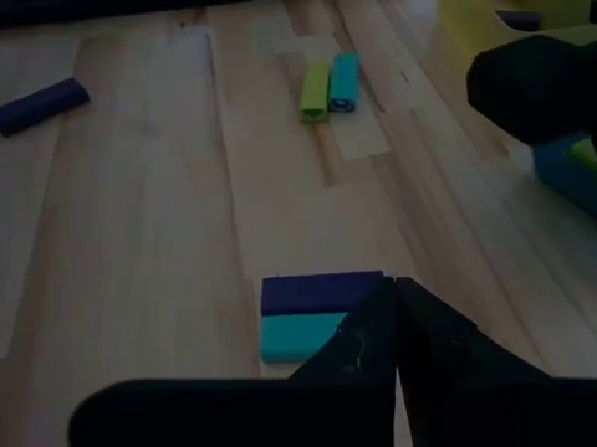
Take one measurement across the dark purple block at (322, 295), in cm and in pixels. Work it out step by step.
Actual span ≈ 2.4 cm
Edge pixels: (321, 274), (323, 311)
Apparent span = √((323 − 321)² + (311 − 274)²) = 37 px
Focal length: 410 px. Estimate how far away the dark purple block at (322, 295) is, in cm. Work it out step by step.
Depth = focal length × actual span / apparent span = 410 × 2.4 / 37 = 26.6 cm
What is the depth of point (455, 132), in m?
0.361
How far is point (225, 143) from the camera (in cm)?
34.7
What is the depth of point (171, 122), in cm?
36.3
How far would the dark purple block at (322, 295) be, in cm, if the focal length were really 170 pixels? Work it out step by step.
Depth = focal length × actual span / apparent span = 170 × 2.4 / 37 = 11.0 cm
